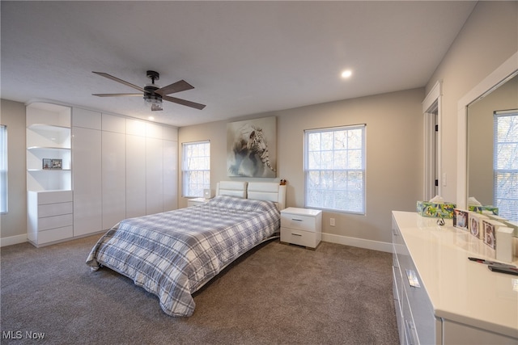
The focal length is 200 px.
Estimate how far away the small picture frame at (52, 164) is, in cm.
370.3
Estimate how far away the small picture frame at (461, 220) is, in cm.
145.3
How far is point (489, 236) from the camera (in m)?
1.09
